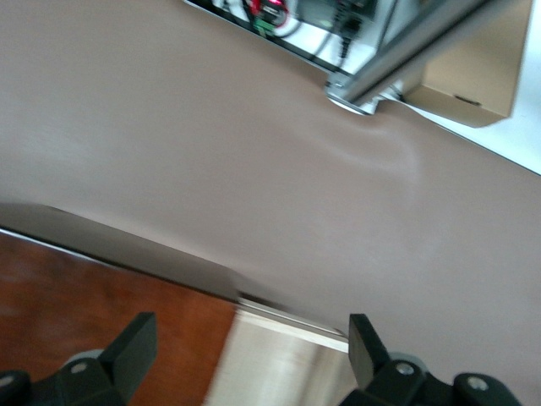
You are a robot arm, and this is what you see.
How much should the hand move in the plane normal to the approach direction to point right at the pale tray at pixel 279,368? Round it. 2 centimeters to the right / 21 centimeters down
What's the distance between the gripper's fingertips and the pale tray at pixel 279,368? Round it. 38 centimeters
